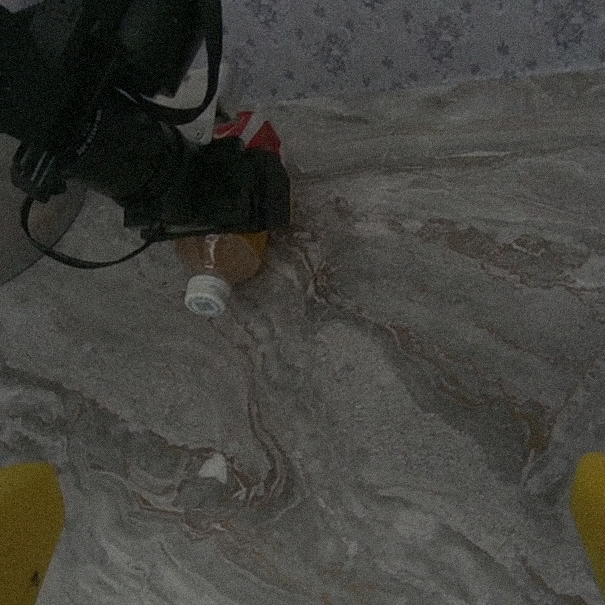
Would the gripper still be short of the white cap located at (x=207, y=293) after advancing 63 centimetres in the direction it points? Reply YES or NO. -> NO
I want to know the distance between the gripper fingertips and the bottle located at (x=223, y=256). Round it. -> 31 centimetres
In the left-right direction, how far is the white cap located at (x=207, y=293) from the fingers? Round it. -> left: 8 centimetres
